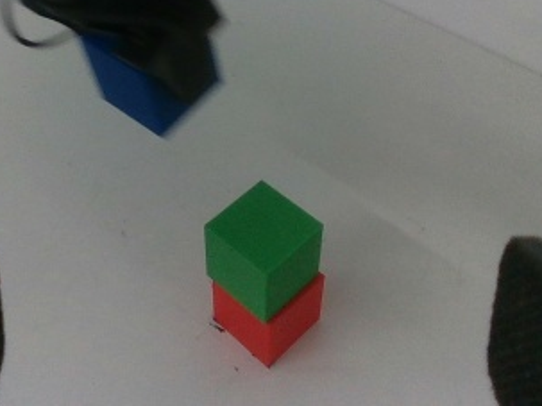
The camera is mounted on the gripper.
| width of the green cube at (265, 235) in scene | 2.6 inches |
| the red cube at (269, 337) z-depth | 19.1 inches |
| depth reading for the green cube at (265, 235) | 18.0 inches |
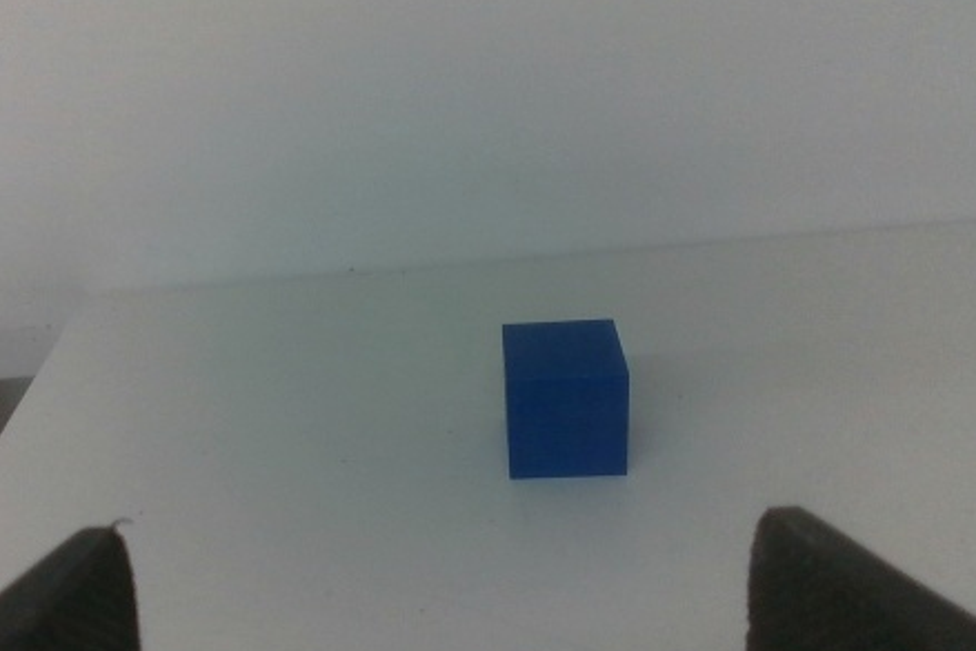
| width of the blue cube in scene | 1.9 inches |
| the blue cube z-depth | 16.2 inches |
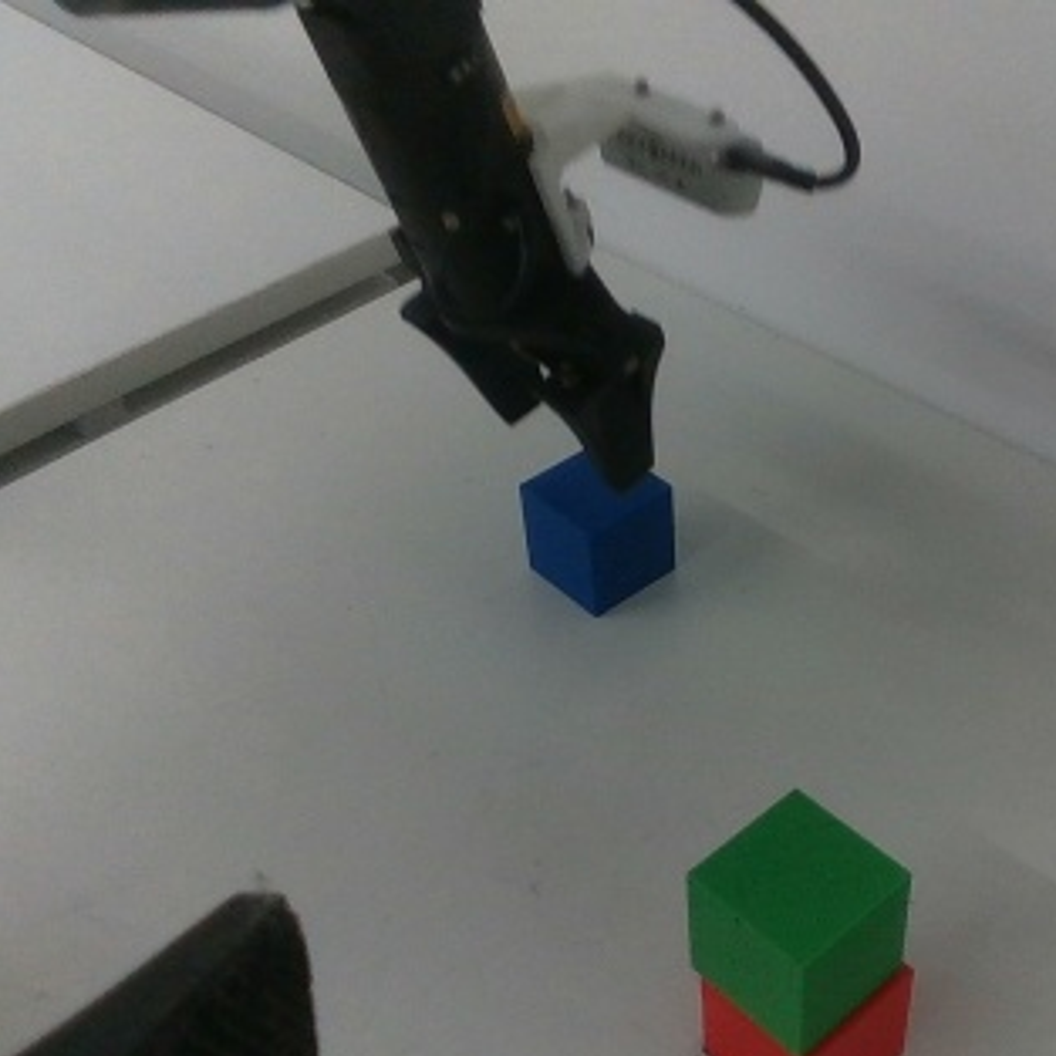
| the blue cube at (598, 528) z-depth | 26.0 inches |
